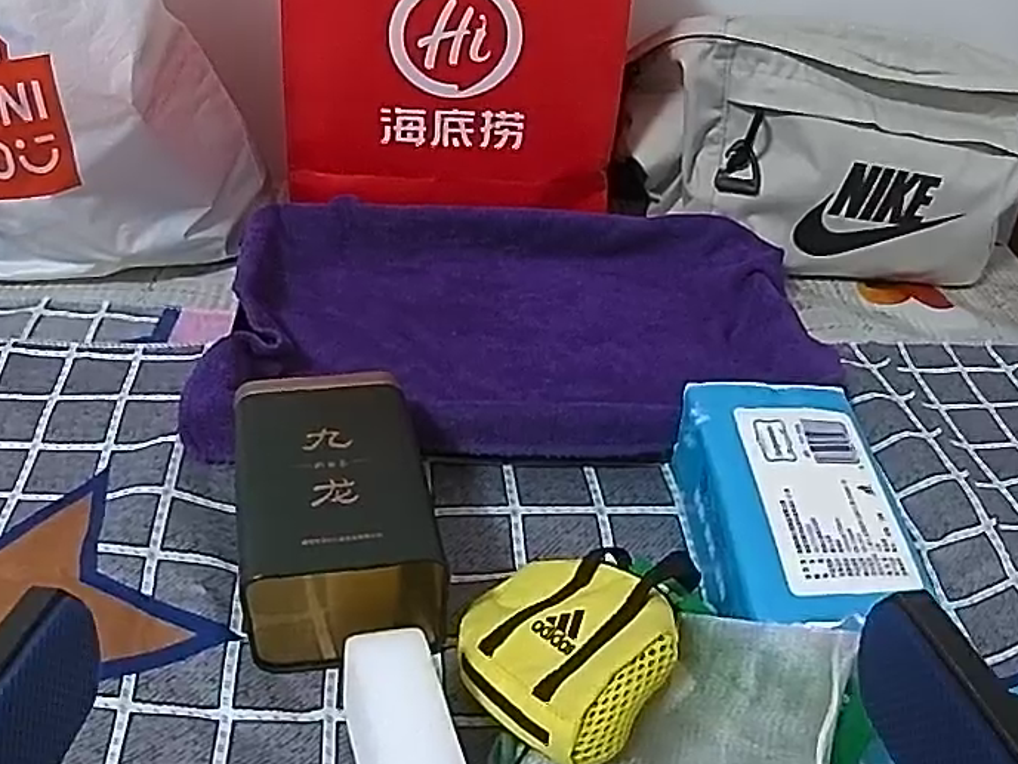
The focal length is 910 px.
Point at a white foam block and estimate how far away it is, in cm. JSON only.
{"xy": [404, 749], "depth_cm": 27.4}
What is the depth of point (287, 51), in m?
0.565
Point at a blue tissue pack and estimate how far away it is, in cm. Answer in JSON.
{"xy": [793, 502], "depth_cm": 37.5}
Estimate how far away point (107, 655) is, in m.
0.344
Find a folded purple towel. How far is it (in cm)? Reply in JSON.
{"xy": [512, 324], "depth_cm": 56.6}
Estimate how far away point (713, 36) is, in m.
0.593
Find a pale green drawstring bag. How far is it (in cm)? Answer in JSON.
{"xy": [734, 717], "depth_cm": 28.0}
